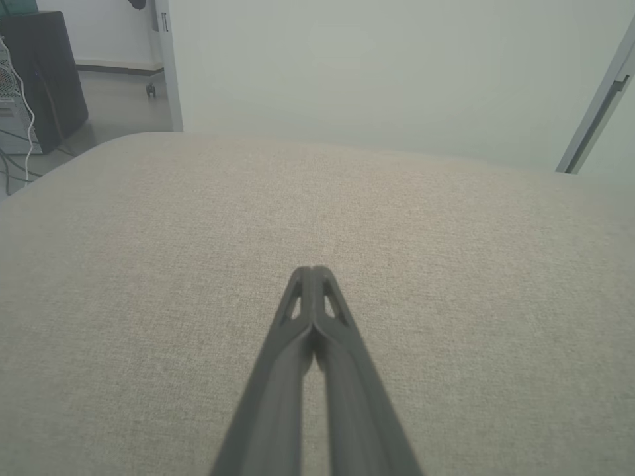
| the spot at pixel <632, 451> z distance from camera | 7.2 inches |
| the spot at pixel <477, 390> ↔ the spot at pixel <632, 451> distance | 3.8 inches |
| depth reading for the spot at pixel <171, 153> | 16.7 inches |
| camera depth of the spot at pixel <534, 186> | 16.4 inches |
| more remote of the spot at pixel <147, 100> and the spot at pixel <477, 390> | the spot at pixel <147, 100> |
